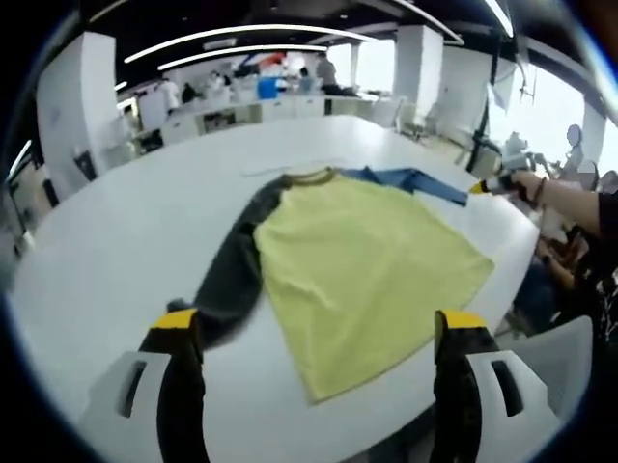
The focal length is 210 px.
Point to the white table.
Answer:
[106,231]

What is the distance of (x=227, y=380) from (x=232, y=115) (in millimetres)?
4844

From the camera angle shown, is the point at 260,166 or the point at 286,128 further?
the point at 286,128

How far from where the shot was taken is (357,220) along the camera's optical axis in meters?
0.36

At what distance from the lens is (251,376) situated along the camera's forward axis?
0.17 metres

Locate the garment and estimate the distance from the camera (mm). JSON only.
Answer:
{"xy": [362, 260], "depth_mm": 292}

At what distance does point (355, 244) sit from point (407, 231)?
0.344 ft

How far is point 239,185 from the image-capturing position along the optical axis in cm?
45.6

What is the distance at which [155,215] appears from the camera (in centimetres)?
37.0

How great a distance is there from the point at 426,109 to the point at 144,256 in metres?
4.80

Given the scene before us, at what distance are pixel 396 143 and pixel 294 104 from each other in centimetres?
181.4

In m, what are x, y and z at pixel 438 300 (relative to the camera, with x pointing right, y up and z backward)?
(0.171, -0.102, -0.238)

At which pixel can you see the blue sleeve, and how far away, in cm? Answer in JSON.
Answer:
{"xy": [416, 183], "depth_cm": 48.6}

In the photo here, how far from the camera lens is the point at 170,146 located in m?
0.78

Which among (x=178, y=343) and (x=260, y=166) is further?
(x=260, y=166)

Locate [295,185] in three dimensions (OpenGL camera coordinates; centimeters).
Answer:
(-4.5, 9.1, -43.9)

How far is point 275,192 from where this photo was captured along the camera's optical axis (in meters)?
0.40

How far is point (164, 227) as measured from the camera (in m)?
0.34

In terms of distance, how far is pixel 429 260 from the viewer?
291 mm

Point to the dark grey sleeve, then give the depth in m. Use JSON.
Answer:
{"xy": [227, 271], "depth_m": 0.266}
